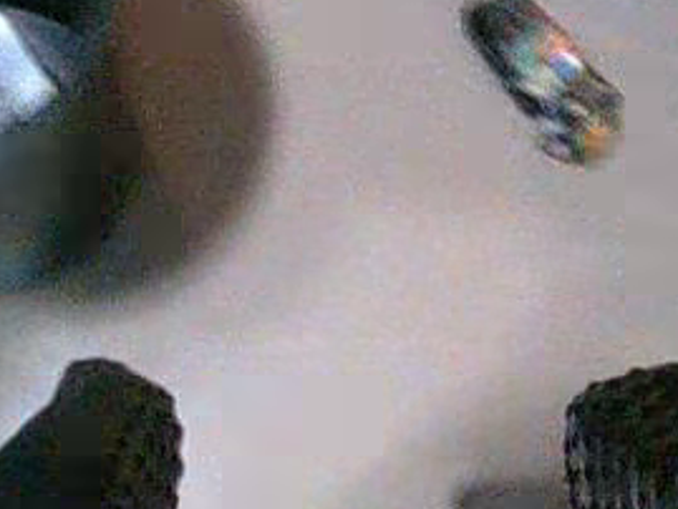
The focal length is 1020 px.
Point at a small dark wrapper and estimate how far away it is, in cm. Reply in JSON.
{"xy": [545, 76], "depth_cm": 65.1}
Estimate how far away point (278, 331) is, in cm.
63.0
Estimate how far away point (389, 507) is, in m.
0.61
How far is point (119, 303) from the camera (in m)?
0.63
